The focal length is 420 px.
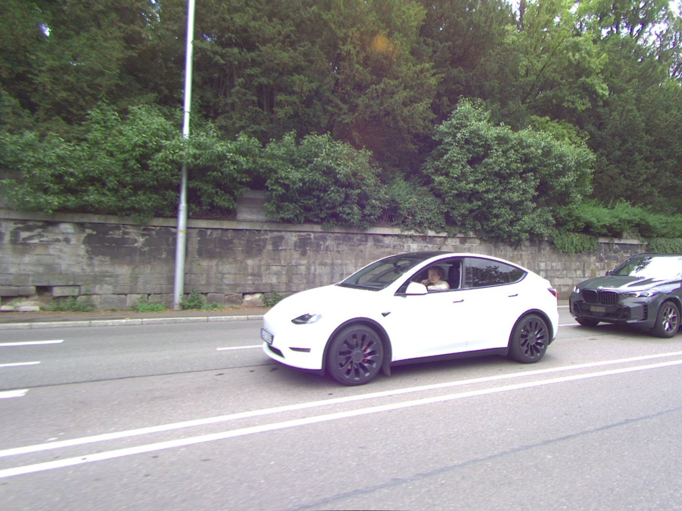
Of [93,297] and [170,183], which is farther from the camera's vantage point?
[170,183]

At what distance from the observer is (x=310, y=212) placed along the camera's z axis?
40.7 ft

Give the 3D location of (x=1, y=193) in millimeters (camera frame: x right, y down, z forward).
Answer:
(-7288, -1293, 9446)

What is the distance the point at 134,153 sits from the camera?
10230mm

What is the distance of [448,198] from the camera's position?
13.9 meters

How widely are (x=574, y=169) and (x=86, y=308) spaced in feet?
53.4

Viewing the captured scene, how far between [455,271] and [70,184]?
893 centimetres

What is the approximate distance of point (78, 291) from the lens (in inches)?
404

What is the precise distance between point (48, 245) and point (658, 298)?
529 inches

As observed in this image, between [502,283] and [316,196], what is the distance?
7411 mm

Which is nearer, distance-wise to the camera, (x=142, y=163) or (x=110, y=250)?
(x=110, y=250)

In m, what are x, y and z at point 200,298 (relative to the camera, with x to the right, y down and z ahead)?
(-3.64, 1.08, 11.16)

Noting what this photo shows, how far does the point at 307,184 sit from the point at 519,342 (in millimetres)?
7594

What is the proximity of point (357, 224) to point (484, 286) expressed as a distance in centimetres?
727

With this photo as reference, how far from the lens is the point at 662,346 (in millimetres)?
7202

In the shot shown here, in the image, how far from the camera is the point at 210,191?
1107cm

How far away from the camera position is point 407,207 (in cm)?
1353

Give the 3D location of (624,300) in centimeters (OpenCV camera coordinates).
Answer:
(583, 90, 833)

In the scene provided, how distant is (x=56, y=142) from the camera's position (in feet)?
31.9

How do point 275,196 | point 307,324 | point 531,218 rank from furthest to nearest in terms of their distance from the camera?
point 531,218 → point 275,196 → point 307,324

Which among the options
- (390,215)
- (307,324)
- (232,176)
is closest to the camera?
(307,324)

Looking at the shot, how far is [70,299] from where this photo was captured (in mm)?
10143

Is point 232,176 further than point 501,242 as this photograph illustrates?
No
